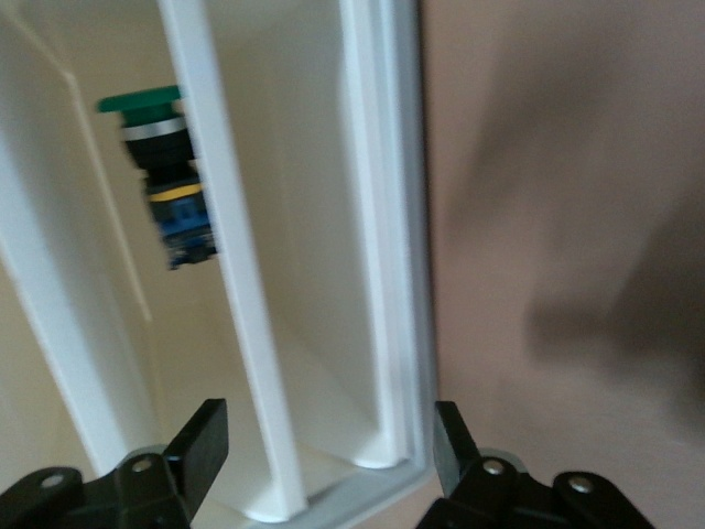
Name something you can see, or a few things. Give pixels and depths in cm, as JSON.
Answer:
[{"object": "green-capped button", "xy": [166, 176], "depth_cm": 18.2}]

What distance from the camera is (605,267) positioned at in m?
0.128

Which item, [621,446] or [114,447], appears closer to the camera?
[621,446]

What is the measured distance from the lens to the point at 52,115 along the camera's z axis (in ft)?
0.755

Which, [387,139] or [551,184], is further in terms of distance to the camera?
[387,139]

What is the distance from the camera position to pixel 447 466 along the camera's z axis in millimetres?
130

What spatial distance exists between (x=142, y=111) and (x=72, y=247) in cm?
6.3

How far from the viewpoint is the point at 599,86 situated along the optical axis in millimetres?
116

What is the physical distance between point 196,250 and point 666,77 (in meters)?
0.178

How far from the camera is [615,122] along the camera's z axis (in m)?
0.115

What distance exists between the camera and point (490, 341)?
7.29 inches

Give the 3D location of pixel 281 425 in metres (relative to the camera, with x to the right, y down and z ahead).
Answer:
(-0.035, 0.074, 0.201)

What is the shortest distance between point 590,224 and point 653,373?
0.046 m

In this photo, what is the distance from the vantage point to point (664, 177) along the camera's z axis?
4.22 inches

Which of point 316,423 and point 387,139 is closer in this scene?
point 387,139

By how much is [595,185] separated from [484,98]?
54 mm

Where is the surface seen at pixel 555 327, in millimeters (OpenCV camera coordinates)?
(71, 21, 151)

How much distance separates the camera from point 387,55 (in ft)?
0.585
